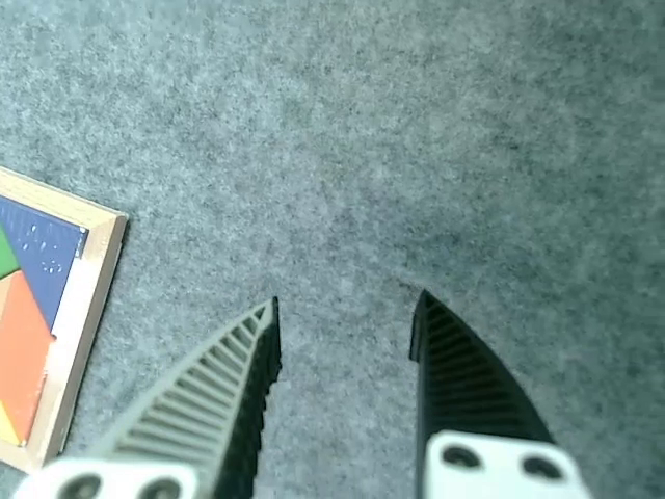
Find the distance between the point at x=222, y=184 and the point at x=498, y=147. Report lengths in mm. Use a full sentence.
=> The Euclidean distance from the point at x=222, y=184 to the point at x=498, y=147 measures 107 mm.
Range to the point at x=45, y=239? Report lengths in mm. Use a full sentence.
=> Seen from the camera, the point at x=45, y=239 lies at a depth of 197 mm.
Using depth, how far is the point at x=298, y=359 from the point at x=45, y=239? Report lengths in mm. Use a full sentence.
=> The estimated distance from the point at x=45, y=239 to the point at x=298, y=359 is 117 mm.
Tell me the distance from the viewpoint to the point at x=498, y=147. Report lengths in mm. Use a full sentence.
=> Relative to the camera, the point at x=498, y=147 sits at a depth of 172 mm.
